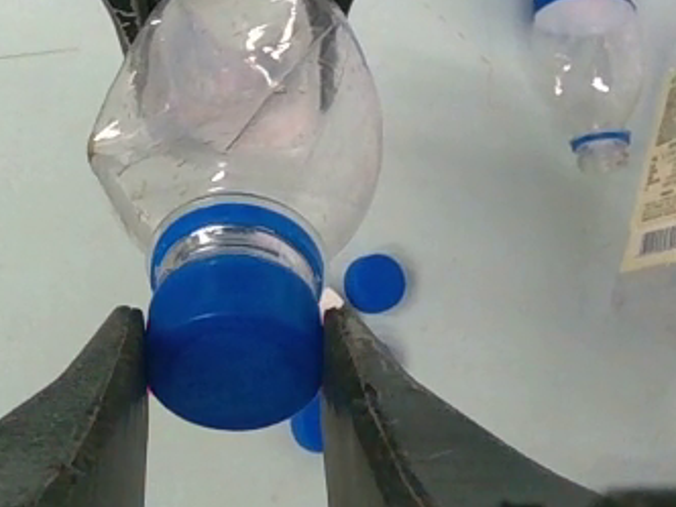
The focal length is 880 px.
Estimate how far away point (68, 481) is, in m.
0.08
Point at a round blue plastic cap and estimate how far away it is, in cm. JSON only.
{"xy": [235, 320], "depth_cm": 13.4}
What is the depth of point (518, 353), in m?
0.48
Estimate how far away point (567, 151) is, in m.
0.52
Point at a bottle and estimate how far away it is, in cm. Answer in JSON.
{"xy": [589, 49], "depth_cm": 48.7}
